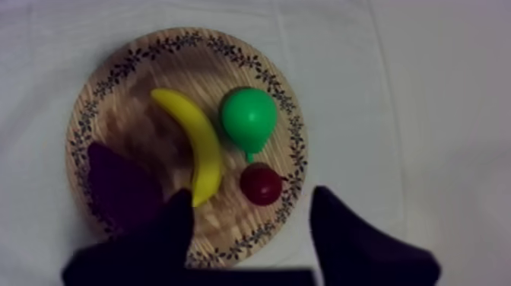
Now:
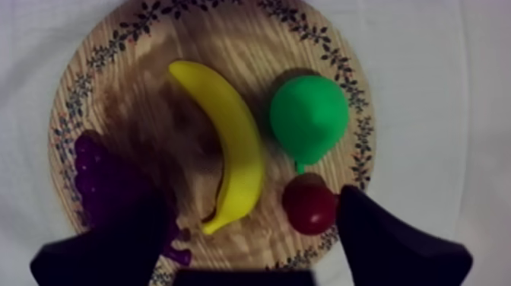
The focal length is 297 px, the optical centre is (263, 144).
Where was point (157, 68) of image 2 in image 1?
[141, 95]
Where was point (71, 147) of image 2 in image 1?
[83, 154]
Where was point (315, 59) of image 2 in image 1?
[251, 79]
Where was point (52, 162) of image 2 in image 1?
[69, 166]
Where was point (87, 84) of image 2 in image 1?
[93, 108]
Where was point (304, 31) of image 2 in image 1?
[241, 60]
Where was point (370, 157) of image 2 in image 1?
[304, 146]
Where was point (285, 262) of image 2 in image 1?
[250, 235]
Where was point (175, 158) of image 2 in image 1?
[159, 158]
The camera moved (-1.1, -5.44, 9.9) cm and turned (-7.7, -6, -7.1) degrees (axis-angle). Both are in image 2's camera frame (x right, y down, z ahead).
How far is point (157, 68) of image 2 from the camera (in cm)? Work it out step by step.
Same point in image 1: (141, 95)
Lens distortion: too large to triangulate
Estimated depth ≈ 22.3 cm
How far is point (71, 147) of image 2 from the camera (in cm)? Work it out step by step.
Same point in image 1: (83, 154)
Lens distortion: too large to triangulate
Estimated depth ≈ 20.4 cm
